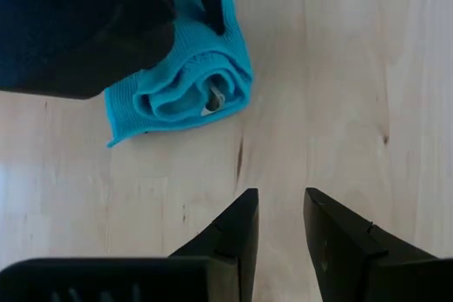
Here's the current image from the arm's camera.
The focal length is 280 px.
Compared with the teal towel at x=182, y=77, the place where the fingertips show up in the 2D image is lower.
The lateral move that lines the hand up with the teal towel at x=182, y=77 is 2 in left.
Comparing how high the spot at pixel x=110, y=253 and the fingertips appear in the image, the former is lower.
